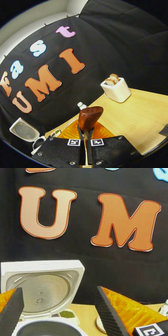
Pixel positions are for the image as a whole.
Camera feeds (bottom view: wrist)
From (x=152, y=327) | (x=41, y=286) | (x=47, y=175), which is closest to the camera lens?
(x=152, y=327)

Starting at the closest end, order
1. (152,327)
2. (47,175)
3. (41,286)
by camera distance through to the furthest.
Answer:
1. (152,327)
2. (41,286)
3. (47,175)

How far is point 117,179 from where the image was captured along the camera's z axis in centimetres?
76.0

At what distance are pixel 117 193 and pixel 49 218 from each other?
1.306 feet

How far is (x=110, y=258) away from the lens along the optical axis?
2.865 feet

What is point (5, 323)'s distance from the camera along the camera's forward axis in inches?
3.78

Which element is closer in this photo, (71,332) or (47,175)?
(71,332)

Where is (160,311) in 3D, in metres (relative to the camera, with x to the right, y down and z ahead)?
(0.367, 0.328, 0.628)

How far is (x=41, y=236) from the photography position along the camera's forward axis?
839 mm

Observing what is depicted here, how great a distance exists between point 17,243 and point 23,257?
9.9 cm

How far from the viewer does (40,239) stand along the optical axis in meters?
0.840

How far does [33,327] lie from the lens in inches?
18.59

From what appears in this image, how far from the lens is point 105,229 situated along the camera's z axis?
827mm

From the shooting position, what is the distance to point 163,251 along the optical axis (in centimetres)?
88.2

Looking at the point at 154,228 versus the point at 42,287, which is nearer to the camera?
the point at 42,287

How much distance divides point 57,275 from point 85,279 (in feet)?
1.587

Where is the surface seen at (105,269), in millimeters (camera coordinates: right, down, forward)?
(123, 114, 887)

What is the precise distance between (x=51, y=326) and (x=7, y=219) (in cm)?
69.3

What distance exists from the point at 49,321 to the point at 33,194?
0.710 meters

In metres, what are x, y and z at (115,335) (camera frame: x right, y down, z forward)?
(0.025, 0.069, 0.097)

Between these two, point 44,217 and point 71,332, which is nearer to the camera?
point 71,332

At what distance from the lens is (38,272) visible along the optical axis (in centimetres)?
37.8

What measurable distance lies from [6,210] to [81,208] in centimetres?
43.8
